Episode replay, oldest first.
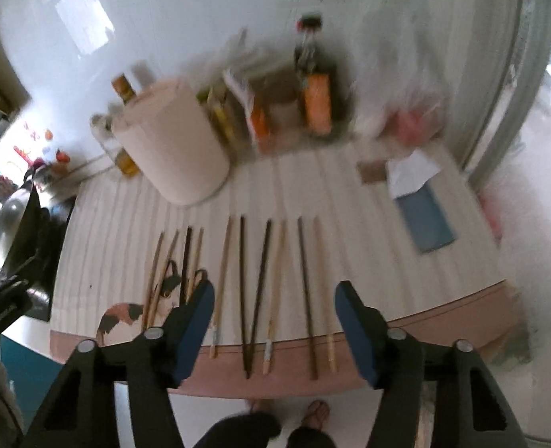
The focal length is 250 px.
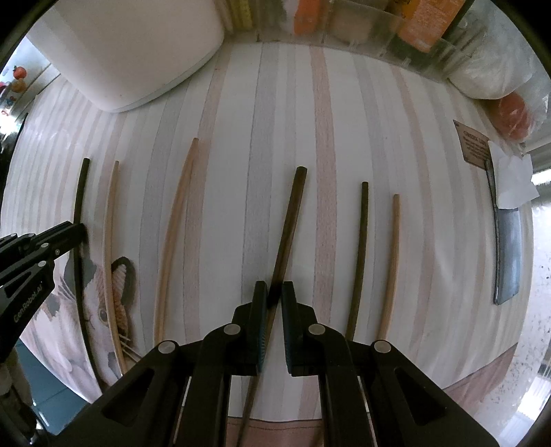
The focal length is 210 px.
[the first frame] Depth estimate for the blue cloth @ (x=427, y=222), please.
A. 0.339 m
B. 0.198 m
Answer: A.
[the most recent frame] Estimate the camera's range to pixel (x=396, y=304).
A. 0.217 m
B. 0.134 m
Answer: B.
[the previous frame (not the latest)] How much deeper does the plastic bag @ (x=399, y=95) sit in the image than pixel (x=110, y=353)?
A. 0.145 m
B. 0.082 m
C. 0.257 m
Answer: C.
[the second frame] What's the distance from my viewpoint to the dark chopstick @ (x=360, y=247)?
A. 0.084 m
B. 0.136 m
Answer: B.
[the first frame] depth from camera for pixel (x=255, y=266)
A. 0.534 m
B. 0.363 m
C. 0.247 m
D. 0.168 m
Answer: B.
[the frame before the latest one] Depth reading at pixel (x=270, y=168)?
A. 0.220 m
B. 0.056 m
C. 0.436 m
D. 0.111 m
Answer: C.
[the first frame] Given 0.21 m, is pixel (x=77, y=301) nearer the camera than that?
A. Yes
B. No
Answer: B.
